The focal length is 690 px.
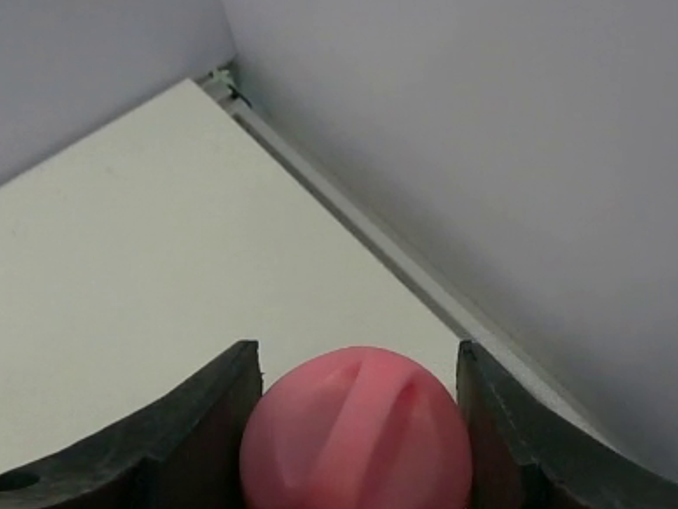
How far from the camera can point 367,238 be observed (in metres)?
0.44

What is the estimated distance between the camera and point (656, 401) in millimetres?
341

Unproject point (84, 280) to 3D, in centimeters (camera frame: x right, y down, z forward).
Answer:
(-15.1, 1.6, 41.9)

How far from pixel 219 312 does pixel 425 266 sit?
0.432ft

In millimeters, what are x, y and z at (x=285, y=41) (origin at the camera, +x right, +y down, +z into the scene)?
(-32, -132, 432)

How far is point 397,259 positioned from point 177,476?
346 millimetres

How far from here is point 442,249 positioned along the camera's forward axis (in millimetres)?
427

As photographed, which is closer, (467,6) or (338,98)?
(467,6)

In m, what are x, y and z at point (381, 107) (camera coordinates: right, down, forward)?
(0.025, -0.082, 0.387)

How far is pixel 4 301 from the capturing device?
41.4 cm

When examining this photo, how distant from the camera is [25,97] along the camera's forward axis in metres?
0.43

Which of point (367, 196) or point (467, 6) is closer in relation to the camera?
point (467, 6)

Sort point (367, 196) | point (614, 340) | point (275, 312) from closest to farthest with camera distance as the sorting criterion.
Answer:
1. point (614, 340)
2. point (275, 312)
3. point (367, 196)

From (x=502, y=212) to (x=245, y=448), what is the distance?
0.857 feet

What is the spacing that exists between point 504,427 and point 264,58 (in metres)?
0.41

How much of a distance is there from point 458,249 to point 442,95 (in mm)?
111

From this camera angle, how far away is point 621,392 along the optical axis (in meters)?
0.36

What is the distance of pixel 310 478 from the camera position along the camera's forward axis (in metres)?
0.11

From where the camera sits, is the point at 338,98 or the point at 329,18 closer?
the point at 329,18

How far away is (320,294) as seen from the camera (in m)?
0.40

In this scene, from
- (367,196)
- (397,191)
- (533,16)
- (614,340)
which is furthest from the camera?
(367,196)

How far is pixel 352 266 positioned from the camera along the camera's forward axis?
0.41m

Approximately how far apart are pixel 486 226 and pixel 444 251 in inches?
2.28
